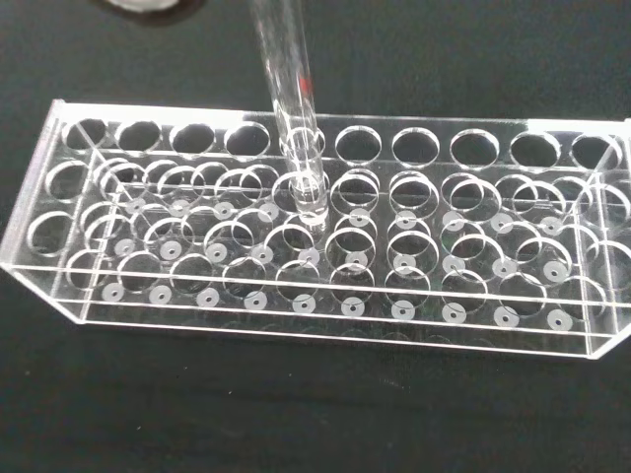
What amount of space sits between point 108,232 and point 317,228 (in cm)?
10.8

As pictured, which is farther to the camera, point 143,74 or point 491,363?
point 143,74

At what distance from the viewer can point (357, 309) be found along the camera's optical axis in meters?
0.291

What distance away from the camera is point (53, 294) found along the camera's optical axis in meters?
0.269

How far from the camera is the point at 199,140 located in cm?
34.2

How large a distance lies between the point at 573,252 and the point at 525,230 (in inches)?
0.95

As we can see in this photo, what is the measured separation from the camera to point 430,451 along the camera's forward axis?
264mm

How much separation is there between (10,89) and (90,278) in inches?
6.18

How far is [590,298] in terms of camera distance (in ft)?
0.901

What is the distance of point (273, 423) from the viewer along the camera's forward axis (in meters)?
0.273

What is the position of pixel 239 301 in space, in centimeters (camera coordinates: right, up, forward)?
(-3.9, -3.1, 29.7)

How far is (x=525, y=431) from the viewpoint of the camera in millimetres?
265

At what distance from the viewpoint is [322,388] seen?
0.913 ft

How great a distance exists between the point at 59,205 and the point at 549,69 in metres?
0.275

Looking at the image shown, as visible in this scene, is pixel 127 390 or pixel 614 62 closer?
pixel 127 390

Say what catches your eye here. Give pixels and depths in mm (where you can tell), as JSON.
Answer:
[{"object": "rack", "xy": [325, 247]}, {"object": "tube", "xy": [289, 107], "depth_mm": 225}]

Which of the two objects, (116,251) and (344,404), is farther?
(116,251)

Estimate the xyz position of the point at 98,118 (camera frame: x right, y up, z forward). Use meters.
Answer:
(-0.099, 0.054, 0.273)
